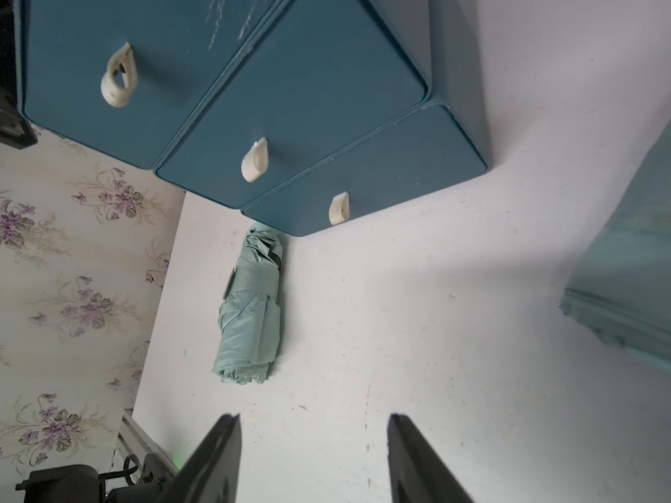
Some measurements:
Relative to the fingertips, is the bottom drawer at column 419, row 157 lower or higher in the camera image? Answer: Higher
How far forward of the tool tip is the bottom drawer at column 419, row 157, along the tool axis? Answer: 12.2cm
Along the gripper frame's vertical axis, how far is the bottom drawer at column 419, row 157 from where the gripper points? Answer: 5.9cm up
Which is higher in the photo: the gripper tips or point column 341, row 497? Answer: The gripper tips
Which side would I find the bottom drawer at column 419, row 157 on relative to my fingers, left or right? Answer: Right
